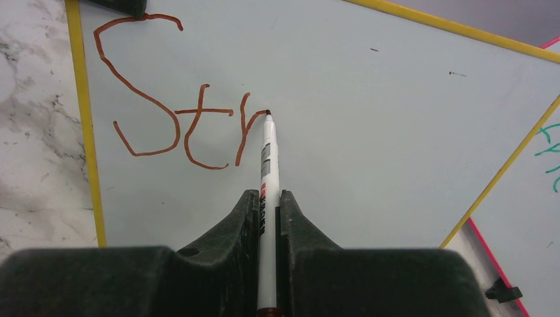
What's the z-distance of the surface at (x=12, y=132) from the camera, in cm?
Approximately 30.8 cm

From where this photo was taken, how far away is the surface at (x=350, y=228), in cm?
Approximately 28.1 cm

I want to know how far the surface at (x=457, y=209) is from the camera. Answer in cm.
Approximately 28.7 cm

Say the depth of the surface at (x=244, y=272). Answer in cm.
Approximately 8.5 cm

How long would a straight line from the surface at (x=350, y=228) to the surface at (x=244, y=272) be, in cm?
Approximately 21.4 cm

